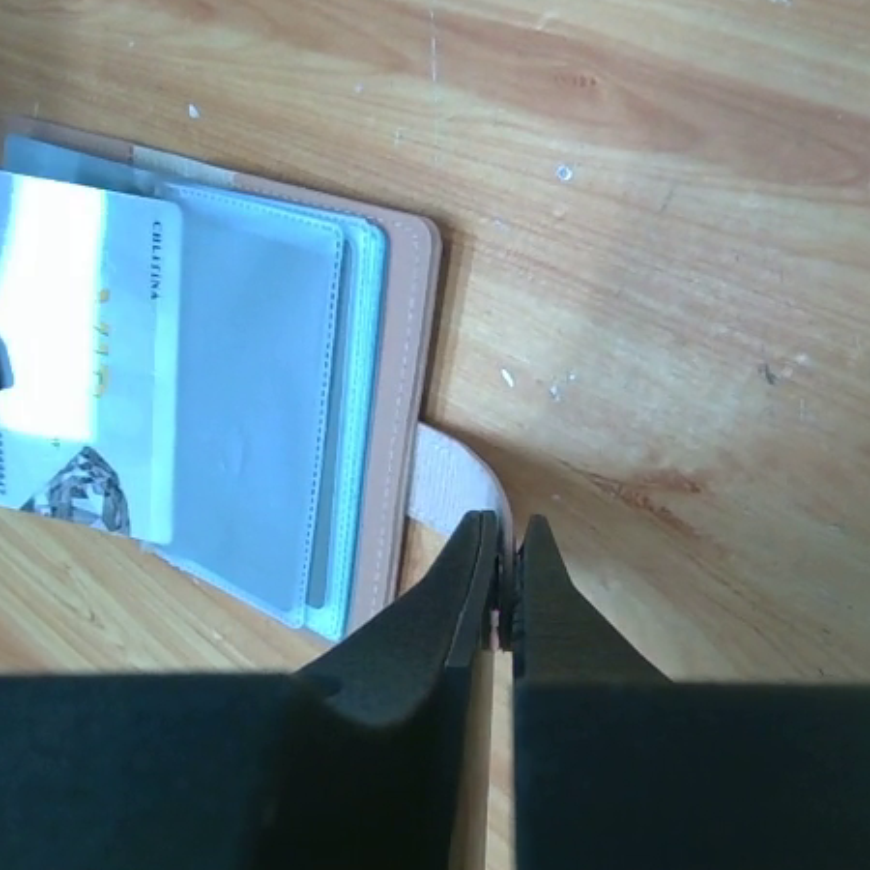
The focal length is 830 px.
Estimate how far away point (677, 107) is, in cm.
13.9
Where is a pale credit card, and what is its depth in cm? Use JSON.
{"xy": [74, 246], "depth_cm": 19.1}
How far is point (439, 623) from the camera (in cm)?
9.3
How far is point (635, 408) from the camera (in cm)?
15.2
